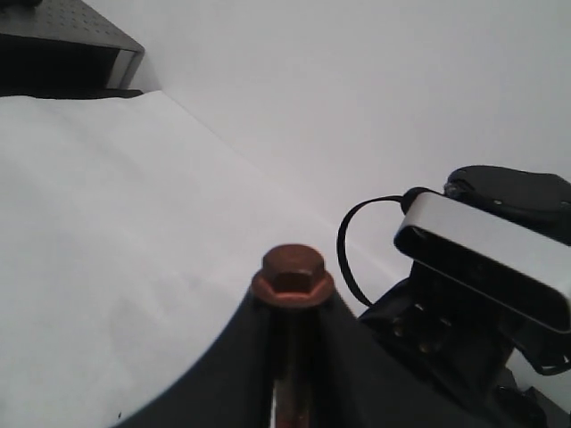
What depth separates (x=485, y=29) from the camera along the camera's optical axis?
59.4 cm

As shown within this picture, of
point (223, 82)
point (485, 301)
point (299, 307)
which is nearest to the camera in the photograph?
point (299, 307)

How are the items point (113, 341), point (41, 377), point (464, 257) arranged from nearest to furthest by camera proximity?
point (464, 257) < point (41, 377) < point (113, 341)

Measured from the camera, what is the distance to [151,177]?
542 millimetres

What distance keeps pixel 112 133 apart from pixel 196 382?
1.839ft

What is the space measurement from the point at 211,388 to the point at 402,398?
30 millimetres

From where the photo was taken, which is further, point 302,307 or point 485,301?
point 485,301

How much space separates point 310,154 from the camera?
2.377ft

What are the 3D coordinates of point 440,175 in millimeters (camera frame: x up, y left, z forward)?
(30, -231, 663)

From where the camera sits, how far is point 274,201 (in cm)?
70.1

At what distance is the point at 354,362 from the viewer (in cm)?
7.8

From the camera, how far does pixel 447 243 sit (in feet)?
0.57

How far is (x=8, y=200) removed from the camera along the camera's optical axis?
1.238 ft

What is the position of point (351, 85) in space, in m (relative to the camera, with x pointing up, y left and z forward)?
(0.168, -0.099, 0.673)

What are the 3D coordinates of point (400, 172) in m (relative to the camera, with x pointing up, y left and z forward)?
(0.035, -0.176, 0.681)

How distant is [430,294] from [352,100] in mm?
508

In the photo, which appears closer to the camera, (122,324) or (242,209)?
(122,324)

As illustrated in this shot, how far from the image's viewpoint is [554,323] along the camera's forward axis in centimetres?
16.5

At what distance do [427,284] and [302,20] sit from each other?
558 mm

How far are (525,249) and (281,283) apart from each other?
0.11 meters

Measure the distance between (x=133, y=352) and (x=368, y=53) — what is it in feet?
1.70

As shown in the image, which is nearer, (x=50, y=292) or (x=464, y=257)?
(x=464, y=257)

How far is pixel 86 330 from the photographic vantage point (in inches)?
12.51
